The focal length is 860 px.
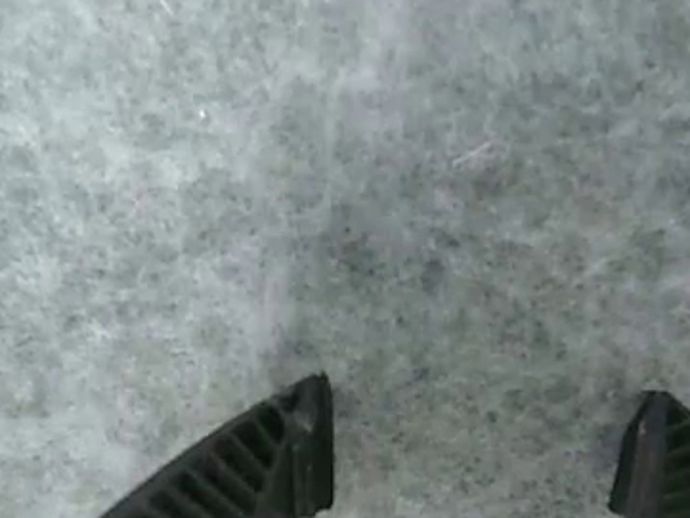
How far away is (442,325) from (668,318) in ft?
0.103

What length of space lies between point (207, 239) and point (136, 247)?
1.0cm

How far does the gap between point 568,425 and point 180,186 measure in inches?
2.55

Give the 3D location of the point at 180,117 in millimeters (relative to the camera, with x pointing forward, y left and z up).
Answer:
(123, 23, 20)

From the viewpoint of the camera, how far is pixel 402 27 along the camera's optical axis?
11.7 centimetres

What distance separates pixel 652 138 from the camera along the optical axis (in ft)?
0.378

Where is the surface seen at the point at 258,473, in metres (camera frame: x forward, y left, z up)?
(0.106, 0.010, -0.026)

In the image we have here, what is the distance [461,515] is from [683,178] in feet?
0.187

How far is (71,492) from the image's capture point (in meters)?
0.130

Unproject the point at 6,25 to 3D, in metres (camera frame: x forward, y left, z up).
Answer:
(0.124, 0.047, 0.032)

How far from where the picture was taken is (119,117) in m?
0.124

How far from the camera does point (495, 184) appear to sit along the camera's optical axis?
4.65 inches

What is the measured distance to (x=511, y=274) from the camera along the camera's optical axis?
0.119m

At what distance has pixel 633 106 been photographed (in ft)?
0.377

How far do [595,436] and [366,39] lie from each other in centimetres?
6.5

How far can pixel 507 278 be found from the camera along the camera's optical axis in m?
0.119

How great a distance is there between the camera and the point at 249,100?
4.77 inches

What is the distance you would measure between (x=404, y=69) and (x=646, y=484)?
0.062 meters
